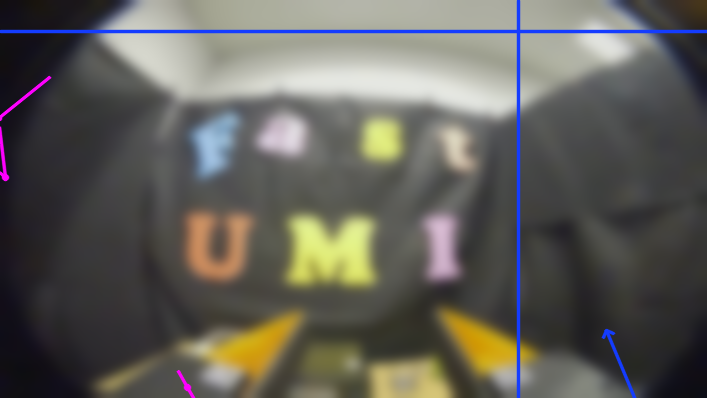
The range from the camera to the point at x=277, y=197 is 101.6 cm.
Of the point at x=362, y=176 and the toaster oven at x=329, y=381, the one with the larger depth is the point at x=362, y=176.
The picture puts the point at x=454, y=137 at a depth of 124.1 cm.
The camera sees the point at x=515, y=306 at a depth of 86.5 cm.
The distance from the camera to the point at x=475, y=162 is 118.2 cm.
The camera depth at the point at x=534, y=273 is 84.3 cm.
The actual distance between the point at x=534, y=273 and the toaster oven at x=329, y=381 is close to 100.1 cm.
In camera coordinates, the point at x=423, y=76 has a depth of 156.5 cm.
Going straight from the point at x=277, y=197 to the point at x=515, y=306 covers 123.8 cm.
